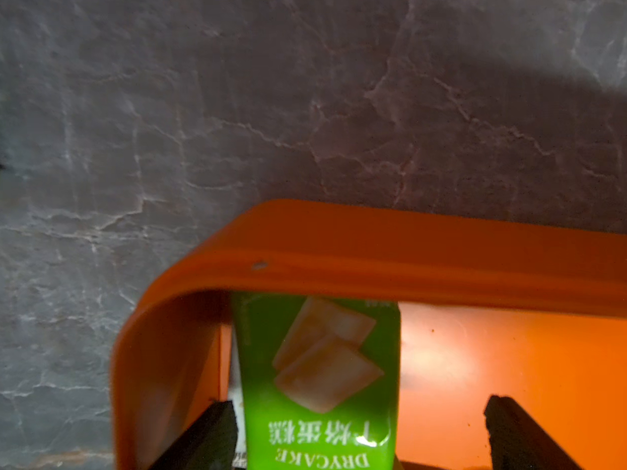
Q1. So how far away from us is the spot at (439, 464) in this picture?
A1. The depth is 134 millimetres.

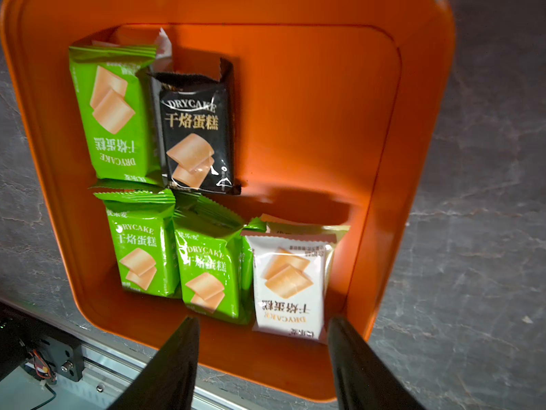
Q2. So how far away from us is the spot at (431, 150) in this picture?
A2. The depth is 134 millimetres.

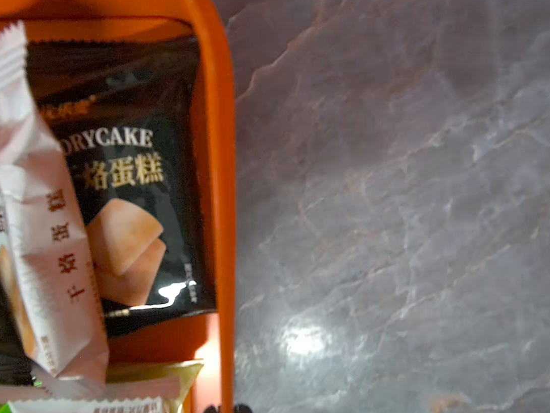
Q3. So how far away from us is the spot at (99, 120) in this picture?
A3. The depth is 87 millimetres.

